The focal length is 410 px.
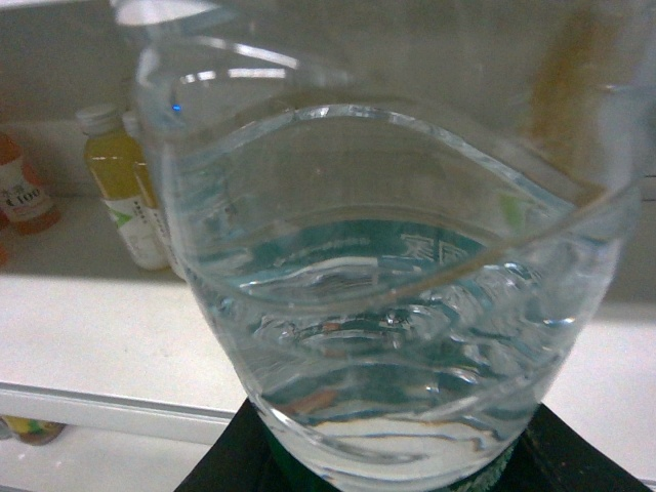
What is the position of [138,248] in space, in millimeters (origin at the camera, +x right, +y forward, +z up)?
(-222, 459, 7)

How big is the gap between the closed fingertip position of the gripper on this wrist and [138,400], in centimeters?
31.7

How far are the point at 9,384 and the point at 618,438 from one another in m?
0.516

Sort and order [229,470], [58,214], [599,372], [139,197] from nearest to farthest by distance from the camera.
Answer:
[229,470] < [599,372] < [139,197] < [58,214]

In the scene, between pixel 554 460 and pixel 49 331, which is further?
pixel 49 331

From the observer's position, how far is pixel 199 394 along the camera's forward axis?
34.2cm

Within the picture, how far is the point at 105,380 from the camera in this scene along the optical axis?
36.6 centimetres

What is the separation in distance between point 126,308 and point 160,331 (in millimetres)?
68

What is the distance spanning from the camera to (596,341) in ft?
1.169

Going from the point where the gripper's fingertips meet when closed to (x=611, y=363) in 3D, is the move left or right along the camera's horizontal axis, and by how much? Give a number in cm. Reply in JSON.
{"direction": "right", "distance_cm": 22.2}

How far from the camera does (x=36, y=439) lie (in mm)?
634

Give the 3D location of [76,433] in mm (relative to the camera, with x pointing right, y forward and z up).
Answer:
(-424, 663, -292)

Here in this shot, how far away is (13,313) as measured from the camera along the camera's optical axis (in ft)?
1.520

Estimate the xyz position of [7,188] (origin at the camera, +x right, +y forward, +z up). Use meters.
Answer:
(-0.441, 0.545, 0.090)

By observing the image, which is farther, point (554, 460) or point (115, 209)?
point (115, 209)

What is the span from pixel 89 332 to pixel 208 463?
1.403 ft

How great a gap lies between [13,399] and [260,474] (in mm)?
435

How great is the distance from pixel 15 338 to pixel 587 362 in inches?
21.88

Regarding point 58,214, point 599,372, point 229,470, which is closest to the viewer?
point 229,470

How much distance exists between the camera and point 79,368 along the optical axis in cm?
38.1

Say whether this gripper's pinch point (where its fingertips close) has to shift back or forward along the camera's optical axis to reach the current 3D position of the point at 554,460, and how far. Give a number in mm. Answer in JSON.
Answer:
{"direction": "back", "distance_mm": 39}

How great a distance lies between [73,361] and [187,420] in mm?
146

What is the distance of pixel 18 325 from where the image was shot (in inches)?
17.46

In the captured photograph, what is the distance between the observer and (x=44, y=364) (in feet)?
1.282

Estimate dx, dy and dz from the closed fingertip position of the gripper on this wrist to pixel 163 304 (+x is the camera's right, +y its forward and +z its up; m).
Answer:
(-0.195, 0.339, -0.031)

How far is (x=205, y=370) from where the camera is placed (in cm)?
36.1

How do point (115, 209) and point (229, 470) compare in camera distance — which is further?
point (115, 209)
